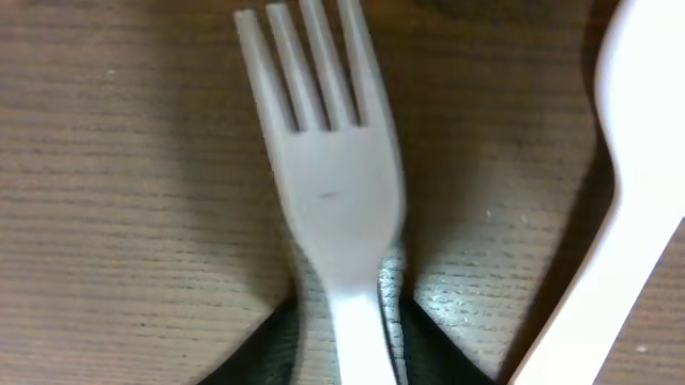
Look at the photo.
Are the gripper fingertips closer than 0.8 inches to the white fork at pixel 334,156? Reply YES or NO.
NO
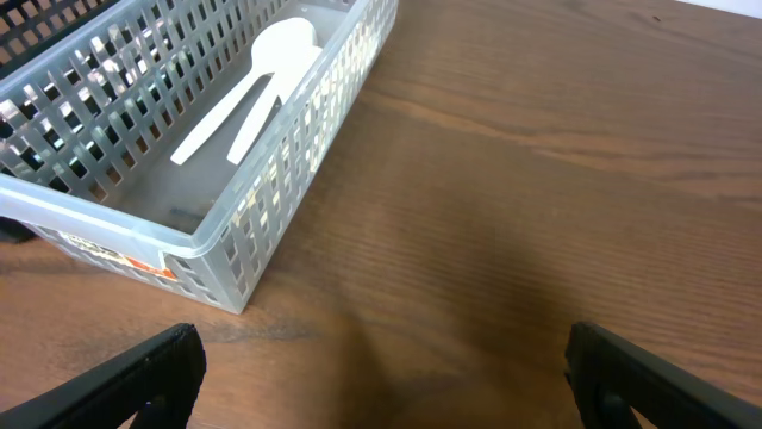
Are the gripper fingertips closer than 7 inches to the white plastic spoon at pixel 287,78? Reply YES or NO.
NO
